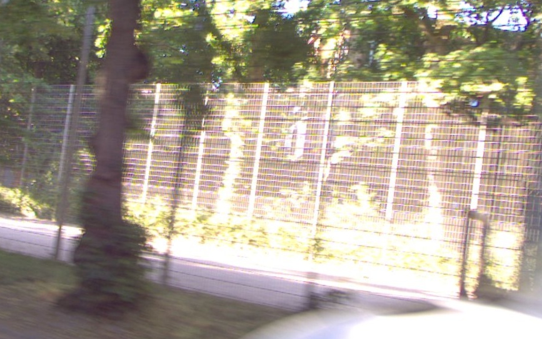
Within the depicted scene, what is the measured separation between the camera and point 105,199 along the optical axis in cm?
726

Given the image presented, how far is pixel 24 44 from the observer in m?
12.2

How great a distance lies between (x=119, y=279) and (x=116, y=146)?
5.00 feet

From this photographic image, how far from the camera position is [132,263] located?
728cm

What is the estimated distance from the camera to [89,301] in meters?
6.72

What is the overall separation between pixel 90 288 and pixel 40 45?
631cm

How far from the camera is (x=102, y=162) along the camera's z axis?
7.15 meters

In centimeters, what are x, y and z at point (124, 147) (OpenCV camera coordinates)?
(-178, -26, 728)

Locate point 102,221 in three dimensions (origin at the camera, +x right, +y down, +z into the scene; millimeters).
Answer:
(-2005, 587, 7101)

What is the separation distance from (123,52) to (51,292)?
3.09 m

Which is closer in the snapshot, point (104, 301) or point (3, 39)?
point (104, 301)

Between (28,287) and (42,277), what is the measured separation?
60cm

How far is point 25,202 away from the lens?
28.0m

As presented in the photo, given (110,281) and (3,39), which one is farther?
(3,39)

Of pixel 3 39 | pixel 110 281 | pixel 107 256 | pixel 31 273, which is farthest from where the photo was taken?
pixel 3 39

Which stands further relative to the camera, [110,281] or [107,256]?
[107,256]

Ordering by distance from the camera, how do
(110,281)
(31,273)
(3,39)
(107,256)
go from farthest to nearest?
(3,39) → (31,273) → (107,256) → (110,281)

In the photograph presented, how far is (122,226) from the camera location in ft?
24.1

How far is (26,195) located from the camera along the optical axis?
92.8 ft

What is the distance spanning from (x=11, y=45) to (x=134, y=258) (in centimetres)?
699

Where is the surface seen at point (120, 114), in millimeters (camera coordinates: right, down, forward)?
(-1801, -629, 7204)

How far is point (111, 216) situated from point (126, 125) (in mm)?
1066

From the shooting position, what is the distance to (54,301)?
7378 millimetres
